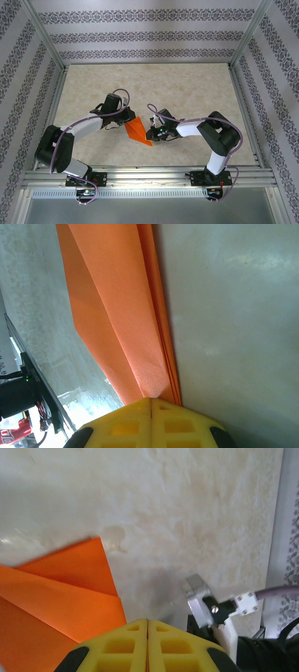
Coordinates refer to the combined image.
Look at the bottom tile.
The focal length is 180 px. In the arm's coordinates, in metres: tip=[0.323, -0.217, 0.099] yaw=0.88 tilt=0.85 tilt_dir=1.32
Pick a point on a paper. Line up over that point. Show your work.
Paper: at (61, 597)
Where the gripper would land: (77, 594)
Gap right in the picture ≈ -0.013 m
Gap up in the picture ≈ 0.001 m
Picture right, in the arm's axes = (cos(yaw), sin(yaw)) = (cos(0.88), sin(0.88)) = (0.637, 0.771)
Picture up, in the arm's axes = (-sin(yaw), cos(yaw)) = (-0.771, 0.637)
Move = gap right × picture right + gap up × picture up = -0.013 × (0.637, 0.771) + 0.001 × (-0.771, 0.637) = (-0.009, -0.009) m
Target = tip + move = (0.323, -0.217) + (-0.009, -0.009) = (0.314, -0.226) m
Distance to move = √((-0.009)² + (-0.009)²) = 0.013 m
Lined up before the move (within 0.02 m)? 0.013 < 0.02, so yes
